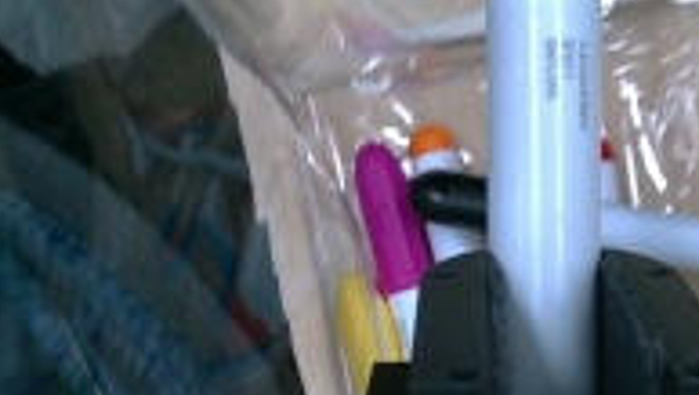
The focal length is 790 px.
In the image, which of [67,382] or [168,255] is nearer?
[67,382]

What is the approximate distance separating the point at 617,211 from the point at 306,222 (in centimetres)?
9.8

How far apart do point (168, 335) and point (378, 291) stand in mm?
108

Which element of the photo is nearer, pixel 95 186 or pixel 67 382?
pixel 67 382

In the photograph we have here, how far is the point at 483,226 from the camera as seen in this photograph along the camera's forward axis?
0.747 feet

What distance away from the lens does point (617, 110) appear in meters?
0.242

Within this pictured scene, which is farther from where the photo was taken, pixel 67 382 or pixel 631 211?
pixel 67 382

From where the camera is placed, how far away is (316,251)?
255mm

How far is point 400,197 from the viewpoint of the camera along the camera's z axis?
23.9 centimetres

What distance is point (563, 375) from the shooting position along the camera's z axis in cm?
8.7

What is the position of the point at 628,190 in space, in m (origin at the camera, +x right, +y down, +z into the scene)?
(0.087, -0.003, 0.238)

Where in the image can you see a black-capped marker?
[668, 248]

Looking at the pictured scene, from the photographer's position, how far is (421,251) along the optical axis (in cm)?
23.6

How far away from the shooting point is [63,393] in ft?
0.921

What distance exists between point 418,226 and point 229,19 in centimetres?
9.6

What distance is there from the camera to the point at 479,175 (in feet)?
0.762

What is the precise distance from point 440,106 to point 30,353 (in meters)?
0.164

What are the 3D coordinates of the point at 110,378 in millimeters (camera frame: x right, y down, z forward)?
(-83, 65, 291)
